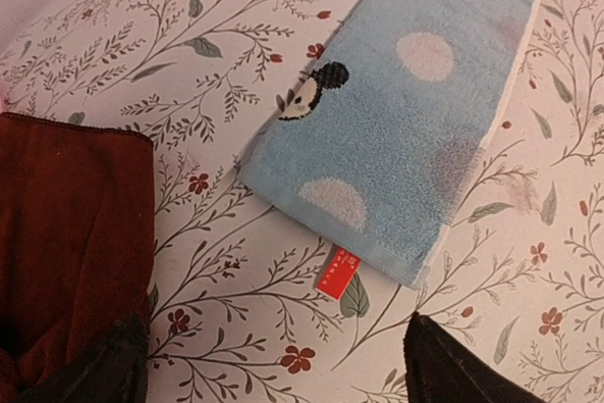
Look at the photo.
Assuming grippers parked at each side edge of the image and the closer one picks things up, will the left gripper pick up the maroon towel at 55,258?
yes
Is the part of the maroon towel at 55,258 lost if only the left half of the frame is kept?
no
